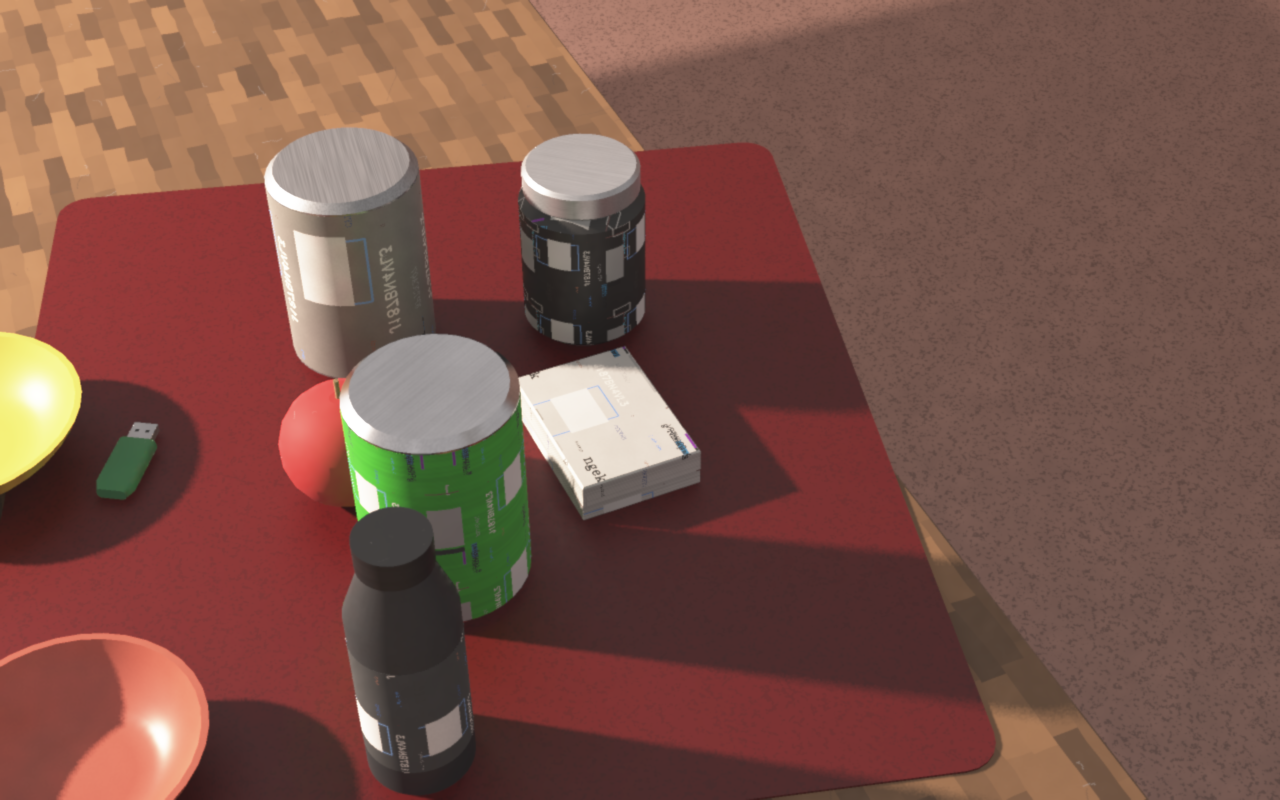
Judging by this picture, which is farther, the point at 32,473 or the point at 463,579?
the point at 32,473

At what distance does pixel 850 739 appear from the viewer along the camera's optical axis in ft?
2.26

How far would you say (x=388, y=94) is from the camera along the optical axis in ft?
3.51

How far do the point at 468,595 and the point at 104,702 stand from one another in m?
0.16

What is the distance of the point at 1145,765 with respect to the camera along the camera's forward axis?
63.76 inches

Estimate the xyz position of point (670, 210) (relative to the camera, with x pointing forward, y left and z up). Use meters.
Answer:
(0.972, -0.018, 0.110)

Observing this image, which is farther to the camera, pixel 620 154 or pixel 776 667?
pixel 620 154

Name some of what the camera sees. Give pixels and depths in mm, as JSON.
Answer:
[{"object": "jar", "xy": [582, 239], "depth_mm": 827}, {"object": "can", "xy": [446, 456], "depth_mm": 665}]

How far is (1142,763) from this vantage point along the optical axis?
1621 mm

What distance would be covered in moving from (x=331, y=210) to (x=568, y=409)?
0.480ft

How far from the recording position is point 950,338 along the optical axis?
6.917 ft

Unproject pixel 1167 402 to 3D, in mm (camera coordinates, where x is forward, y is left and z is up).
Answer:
(2017, -634, -3)

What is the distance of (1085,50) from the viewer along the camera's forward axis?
8.682 feet

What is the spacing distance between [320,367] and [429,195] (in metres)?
0.17

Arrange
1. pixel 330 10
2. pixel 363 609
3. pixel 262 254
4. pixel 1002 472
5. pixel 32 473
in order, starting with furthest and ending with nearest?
pixel 1002 472 → pixel 330 10 → pixel 262 254 → pixel 32 473 → pixel 363 609

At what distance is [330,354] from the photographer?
84.4 cm

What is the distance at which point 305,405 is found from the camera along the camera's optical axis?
0.76 m

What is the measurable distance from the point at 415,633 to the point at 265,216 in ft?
1.40
